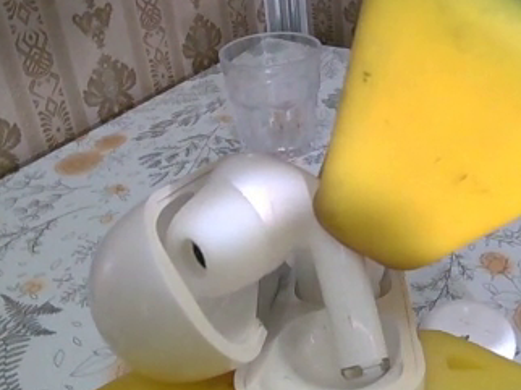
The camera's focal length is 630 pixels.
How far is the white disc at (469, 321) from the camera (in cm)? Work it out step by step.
Physical span ≈ 4.4 cm
Endpoints: (432, 309), (515, 337)
Span in pixels = sqrt((515 - 432)^2 + (337 - 309)^2) = 88 px
Depth = focal length * physical span / span in pixels = 630 * 4.4 / 88 = 31.5 cm
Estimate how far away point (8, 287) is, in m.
0.41
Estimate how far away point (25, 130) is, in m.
0.57
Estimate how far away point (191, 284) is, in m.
0.07
